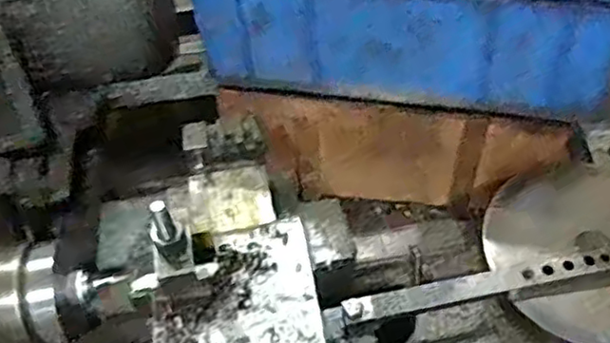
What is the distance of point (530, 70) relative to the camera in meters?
0.554

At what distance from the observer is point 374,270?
1.912 feet

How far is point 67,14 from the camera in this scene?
642mm

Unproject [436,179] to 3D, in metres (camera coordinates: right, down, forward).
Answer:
(0.148, 0.008, 0.705)

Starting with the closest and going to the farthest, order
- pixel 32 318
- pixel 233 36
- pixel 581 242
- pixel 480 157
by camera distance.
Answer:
pixel 32 318 → pixel 581 242 → pixel 233 36 → pixel 480 157

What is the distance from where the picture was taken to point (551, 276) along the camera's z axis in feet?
1.673

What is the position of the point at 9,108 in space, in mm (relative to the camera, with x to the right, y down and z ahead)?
(-261, -58, 625)

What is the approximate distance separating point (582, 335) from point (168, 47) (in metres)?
0.497

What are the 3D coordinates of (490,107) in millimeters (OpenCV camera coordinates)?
(178, -61, 599)

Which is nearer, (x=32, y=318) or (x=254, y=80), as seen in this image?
(x=32, y=318)

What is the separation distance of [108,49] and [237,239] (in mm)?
288

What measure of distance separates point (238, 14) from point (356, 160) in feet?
0.696

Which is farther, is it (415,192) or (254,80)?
(415,192)

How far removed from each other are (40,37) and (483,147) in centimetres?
43.7

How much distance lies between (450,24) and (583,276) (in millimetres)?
235

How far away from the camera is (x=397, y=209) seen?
0.747m

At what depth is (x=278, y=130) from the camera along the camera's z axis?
68.3 centimetres

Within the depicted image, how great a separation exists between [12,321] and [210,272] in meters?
0.121

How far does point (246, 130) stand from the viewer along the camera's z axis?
1.971ft

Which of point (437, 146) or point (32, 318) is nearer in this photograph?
point (32, 318)

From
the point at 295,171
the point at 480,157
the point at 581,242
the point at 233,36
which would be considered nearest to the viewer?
the point at 581,242

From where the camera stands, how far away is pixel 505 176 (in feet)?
2.218

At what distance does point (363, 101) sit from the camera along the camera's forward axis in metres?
0.631
